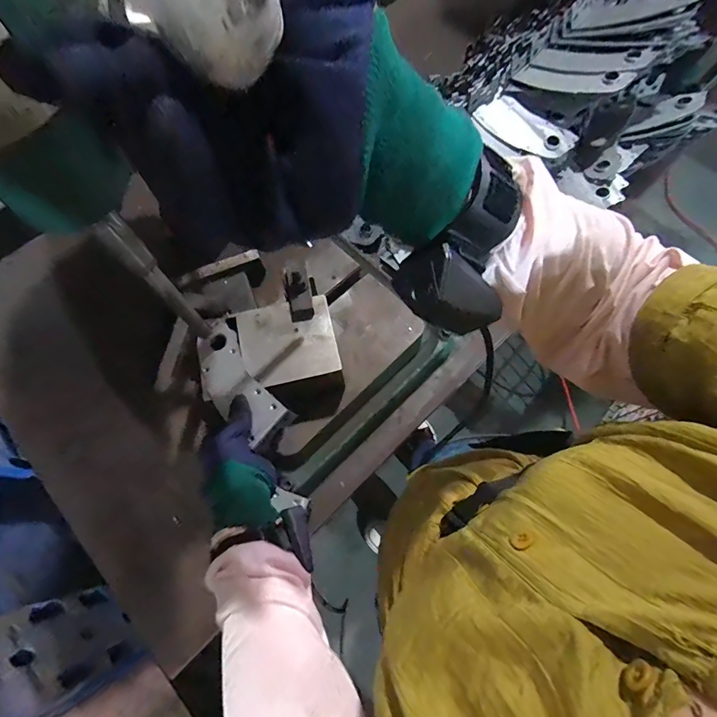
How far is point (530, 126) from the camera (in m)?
0.680
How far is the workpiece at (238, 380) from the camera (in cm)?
51.2
